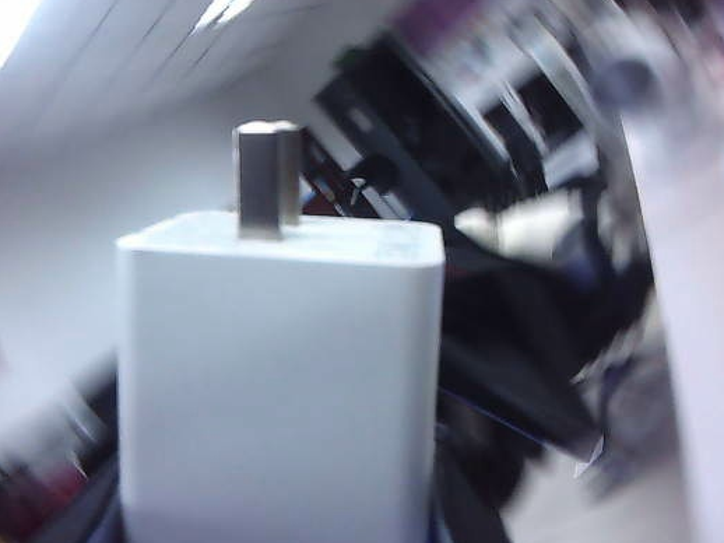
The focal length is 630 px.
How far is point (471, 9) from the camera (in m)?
5.087
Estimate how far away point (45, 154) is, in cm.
396.4
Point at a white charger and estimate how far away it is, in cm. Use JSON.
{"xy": [281, 384], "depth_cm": 8.6}
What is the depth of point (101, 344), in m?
3.457
